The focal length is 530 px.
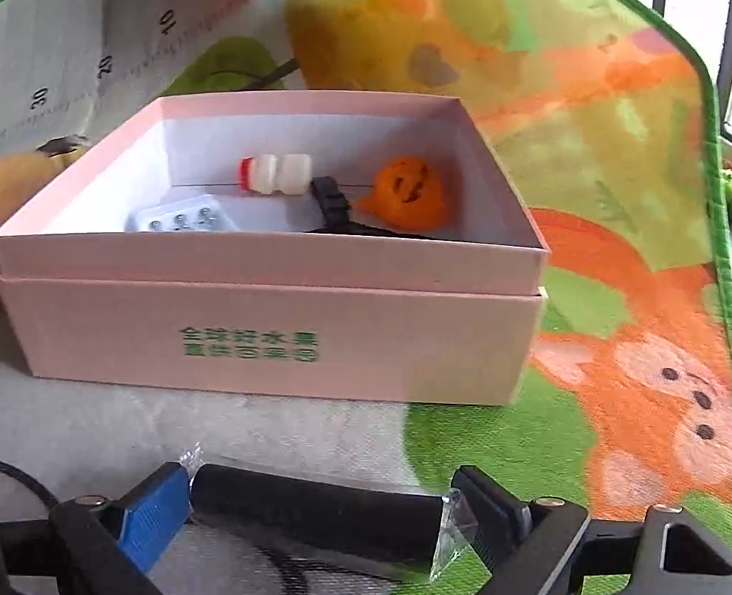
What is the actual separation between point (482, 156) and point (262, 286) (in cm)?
13.9

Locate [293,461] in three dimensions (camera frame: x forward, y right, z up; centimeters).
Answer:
(17.6, -2.4, -5.6)

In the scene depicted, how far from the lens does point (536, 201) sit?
13.60 inches

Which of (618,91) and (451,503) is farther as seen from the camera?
(618,91)

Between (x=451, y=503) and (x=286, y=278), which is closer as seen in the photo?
(x=451, y=503)

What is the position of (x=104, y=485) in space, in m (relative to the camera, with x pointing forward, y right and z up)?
(0.160, -0.089, -0.063)

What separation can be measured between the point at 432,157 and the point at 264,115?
10.9 cm

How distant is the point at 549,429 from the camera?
0.193 metres

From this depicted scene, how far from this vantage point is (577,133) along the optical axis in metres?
0.366

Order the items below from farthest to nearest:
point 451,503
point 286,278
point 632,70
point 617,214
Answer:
point 632,70 → point 617,214 → point 286,278 → point 451,503

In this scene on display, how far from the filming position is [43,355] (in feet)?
0.622

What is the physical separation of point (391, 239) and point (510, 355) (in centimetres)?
6.1

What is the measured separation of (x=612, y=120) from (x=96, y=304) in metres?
0.363

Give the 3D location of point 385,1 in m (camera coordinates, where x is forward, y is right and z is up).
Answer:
(0.395, 0.021, 0.243)

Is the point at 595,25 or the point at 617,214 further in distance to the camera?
the point at 595,25

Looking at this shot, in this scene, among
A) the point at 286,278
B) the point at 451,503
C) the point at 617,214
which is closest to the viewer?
the point at 451,503

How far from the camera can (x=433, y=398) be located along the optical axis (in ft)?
0.643

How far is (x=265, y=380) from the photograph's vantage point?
7.57 inches

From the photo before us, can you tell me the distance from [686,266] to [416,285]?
8.50 inches

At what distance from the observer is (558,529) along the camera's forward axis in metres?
0.082

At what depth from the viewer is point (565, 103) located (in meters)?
0.373

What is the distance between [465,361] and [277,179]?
0.195 meters

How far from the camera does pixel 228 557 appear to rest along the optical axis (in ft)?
0.457
